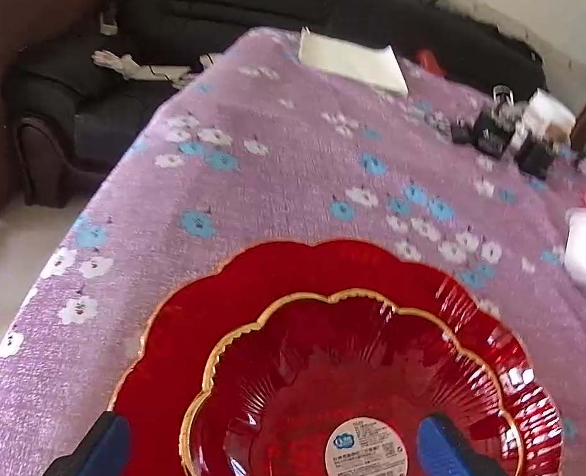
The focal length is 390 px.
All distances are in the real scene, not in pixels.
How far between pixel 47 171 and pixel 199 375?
1.295 m

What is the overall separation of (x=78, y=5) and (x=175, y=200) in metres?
1.417

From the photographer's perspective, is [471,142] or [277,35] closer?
[471,142]

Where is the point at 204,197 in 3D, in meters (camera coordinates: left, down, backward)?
(0.058, -0.028, -0.254)

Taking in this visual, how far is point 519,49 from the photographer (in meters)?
1.393

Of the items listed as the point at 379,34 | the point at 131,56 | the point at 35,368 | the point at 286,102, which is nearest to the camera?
the point at 35,368

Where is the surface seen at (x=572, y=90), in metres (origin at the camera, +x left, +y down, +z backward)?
(-1.435, -0.843, -1.539)

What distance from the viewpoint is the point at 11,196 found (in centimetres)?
117.9

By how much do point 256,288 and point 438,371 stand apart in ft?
0.348

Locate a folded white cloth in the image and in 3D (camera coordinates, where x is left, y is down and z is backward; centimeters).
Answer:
[353,58], at (-10.4, -31.1, -61.4)

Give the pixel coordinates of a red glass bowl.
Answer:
(341, 450)

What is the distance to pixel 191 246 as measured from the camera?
22.1 cm

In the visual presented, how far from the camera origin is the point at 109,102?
104.2 cm

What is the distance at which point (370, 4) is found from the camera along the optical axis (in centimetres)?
129.4

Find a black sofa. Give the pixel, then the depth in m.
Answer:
(277, 14), 1.307 m

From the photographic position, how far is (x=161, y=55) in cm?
129.7

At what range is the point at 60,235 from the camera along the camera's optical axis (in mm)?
1142

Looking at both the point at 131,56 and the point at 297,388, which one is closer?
the point at 297,388

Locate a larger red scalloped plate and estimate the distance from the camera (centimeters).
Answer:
[176, 337], 14.0 centimeters

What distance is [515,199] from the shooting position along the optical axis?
399 mm

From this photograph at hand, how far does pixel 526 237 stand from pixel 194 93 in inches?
14.53
